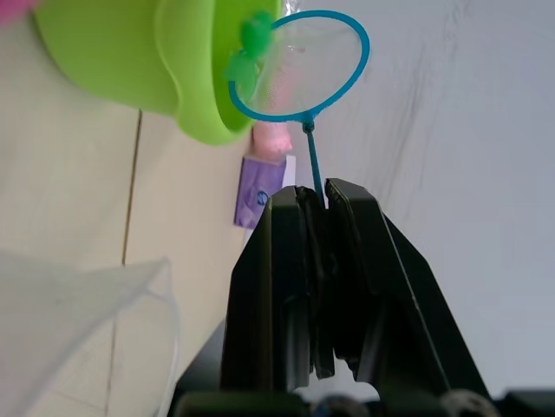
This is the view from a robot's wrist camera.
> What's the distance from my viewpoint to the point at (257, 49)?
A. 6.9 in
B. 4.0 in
A. 6.9 in
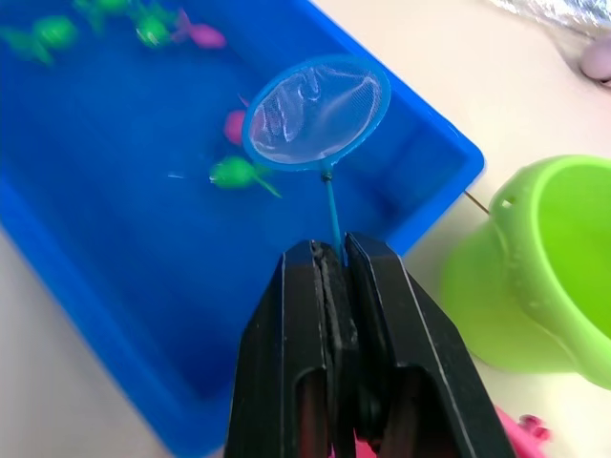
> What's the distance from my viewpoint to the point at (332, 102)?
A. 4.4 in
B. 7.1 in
B. 7.1 in
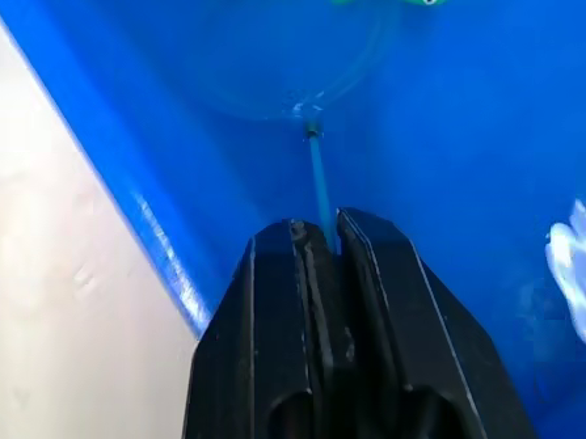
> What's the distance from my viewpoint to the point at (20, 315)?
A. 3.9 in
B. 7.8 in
B. 7.8 in
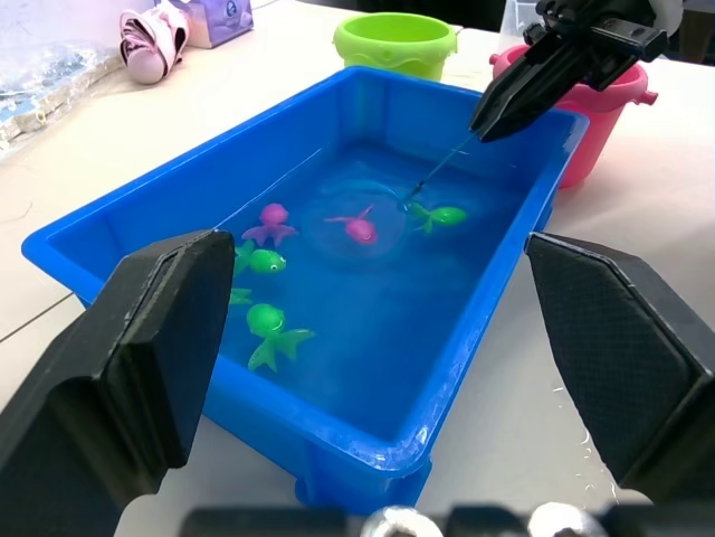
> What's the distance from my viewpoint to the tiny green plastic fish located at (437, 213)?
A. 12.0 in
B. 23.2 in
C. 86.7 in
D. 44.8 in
A. 12.0 in
